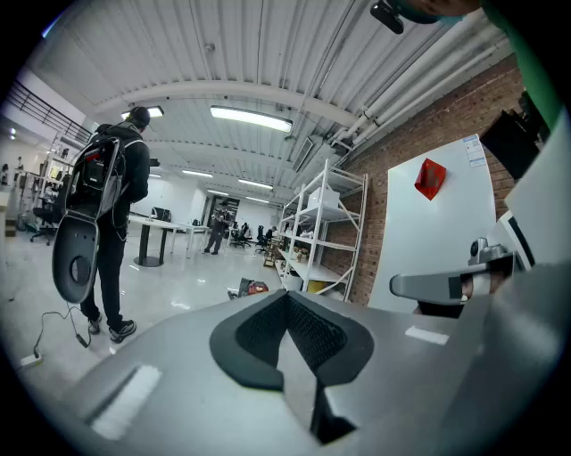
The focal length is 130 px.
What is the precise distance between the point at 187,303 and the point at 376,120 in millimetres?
3094

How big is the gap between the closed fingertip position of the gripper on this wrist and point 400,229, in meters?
0.69

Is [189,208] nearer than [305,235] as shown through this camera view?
No

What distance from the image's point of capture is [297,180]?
14.929 ft

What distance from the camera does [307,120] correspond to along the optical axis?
1888 mm

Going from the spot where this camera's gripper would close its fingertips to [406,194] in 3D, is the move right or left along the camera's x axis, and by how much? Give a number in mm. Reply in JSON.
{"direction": "right", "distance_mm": 596}

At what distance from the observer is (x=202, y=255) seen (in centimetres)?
331.4

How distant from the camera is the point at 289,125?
160.1 cm

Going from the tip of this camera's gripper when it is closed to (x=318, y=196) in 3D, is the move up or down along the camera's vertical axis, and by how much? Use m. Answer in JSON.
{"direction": "up", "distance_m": 0.424}

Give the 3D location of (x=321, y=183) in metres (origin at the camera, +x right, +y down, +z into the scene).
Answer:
(0.556, -0.622, 1.871)

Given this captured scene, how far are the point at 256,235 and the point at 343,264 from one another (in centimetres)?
441.5

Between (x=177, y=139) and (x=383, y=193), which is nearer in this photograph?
(x=383, y=193)

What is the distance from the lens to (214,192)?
5.16 metres

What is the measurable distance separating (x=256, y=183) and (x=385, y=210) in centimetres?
393.1

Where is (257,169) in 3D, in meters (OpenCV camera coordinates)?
(-0.859, -1.848, 4.204)

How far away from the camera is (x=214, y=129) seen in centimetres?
235.8

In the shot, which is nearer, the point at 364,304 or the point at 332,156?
the point at 364,304

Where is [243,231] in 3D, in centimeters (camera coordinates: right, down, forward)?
(-169.8, 23.8, 552.1)

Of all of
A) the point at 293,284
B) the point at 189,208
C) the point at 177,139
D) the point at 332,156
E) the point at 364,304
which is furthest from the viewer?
the point at 189,208

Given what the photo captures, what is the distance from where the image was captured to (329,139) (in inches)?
78.04

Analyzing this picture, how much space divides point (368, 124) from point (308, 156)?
1.36 metres

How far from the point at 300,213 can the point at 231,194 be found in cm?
401.4

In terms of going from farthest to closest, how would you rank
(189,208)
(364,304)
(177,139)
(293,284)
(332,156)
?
(189,208)
(177,139)
(332,156)
(293,284)
(364,304)

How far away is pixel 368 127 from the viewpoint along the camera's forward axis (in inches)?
51.24

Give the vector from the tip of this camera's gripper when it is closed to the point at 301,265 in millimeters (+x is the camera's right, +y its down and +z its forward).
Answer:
(265, 574, 1910)

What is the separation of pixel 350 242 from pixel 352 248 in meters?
0.32

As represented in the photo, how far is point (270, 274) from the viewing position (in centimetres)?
310.8
